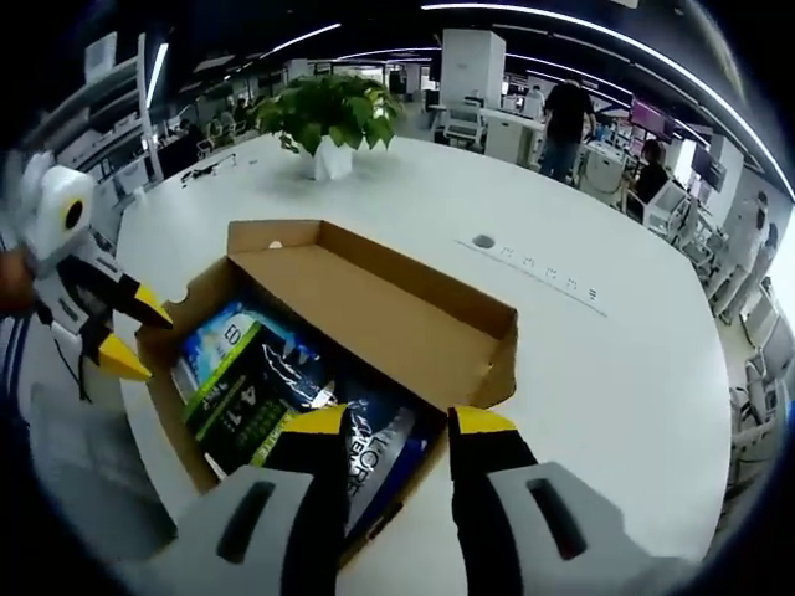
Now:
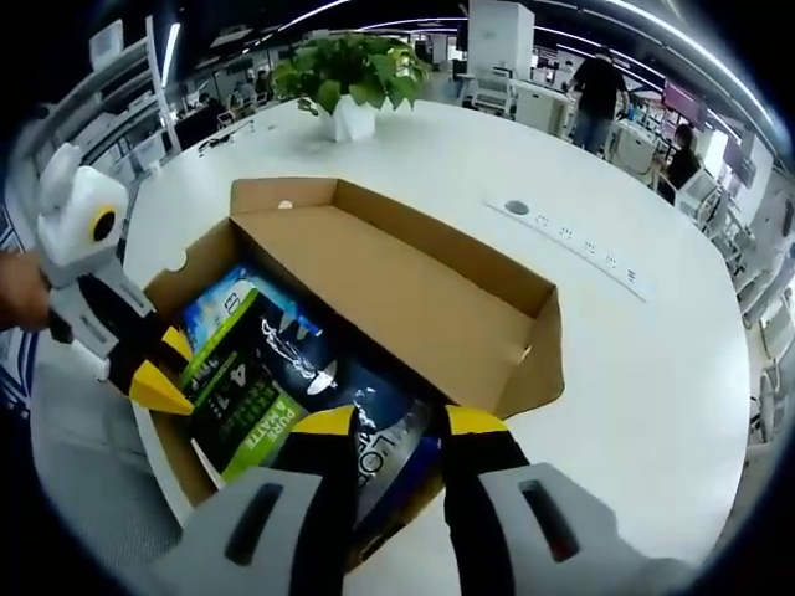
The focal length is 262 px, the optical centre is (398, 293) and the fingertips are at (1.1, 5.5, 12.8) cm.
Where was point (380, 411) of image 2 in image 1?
[373, 417]
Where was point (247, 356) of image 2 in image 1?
[256, 380]
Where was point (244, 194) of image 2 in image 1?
[239, 235]
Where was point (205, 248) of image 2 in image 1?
[205, 284]
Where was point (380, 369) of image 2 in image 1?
[373, 385]
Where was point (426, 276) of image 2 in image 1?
[404, 307]
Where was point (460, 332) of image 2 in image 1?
[434, 353]
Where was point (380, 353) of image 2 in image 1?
[372, 371]
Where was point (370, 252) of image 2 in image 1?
[355, 289]
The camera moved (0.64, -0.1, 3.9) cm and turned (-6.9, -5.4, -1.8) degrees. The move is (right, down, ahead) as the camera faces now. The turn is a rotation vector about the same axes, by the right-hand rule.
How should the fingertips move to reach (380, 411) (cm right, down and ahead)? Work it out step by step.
In image 1: (373, 417)
Lens distortion: too large to triangulate
Estimated depth: about 13.1 cm
Right of the camera: about -1.0 cm
Down from the camera: about 6.4 cm
Offset = (right, down, depth) - fingertips = (-1.0, 6.4, 13.1) - (1.1, 5.5, 12.8) = (-2.1, 0.9, 0.3) cm
Between the fingers? maybe
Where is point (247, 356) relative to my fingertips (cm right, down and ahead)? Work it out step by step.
In image 1: (256, 380)
Lens distortion: large, but it mostly cancels out here
With the camera's turn undone = (256, 380) rotated by (6.9, 5.4, 1.8) degrees = (288, 339)
Disparity in x = 288 - 247 = 41 px
Pixels from centre = 288 - 398 = -110 px
Depth = (focal length * move right - pixels from centre * move ahead) / disparity = (262 * 0.64 - (-110) * 3.9) / 41 = (167.68 - (-429)) / 41 = 596.68 / 41 = 14.6 cm
Right of the camera: about -9.7 cm
Down from the camera: about 4.1 cm
Offset = (right, down, depth) - fingertips = (-9.7, 4.1, 14.6) - (1.1, 5.5, 12.8) = (-10.8, -1.4, 1.8) cm
Between the fingers? no
